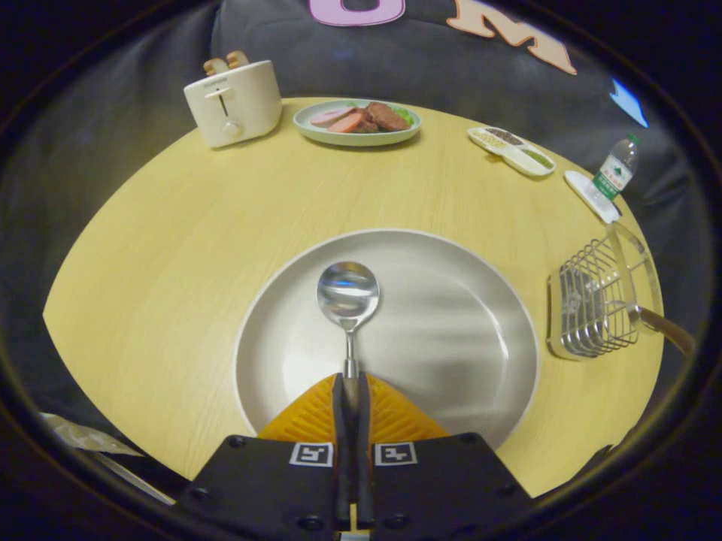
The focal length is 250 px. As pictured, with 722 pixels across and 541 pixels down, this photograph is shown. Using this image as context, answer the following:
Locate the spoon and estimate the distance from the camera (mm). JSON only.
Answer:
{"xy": [348, 300], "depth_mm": 177}

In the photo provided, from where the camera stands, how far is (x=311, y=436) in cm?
7.5

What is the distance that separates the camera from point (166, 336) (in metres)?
0.176

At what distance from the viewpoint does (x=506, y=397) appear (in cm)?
13.7

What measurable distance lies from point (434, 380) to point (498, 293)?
95 millimetres

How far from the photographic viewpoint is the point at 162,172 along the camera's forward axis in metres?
0.338

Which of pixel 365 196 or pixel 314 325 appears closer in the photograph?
pixel 314 325

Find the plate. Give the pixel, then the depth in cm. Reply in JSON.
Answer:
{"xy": [454, 330], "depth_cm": 17.9}

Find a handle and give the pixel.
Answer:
(665, 329)

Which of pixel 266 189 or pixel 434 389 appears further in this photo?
pixel 266 189

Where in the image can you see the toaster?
[234, 101]

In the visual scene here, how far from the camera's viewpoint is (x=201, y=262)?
0.728ft

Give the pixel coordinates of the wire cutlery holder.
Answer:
[593, 304]

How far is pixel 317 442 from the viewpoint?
71 mm

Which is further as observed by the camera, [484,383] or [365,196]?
[365,196]

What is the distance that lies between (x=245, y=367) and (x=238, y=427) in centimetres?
6.7

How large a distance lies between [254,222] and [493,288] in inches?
9.87

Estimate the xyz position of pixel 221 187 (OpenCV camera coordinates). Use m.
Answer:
(-0.195, -0.137, 0.291)

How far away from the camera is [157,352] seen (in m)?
0.167

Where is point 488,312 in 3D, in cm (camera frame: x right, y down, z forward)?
(10.6, 3.9, 18.3)

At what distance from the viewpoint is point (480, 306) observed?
187mm

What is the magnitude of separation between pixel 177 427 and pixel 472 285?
12.09 inches
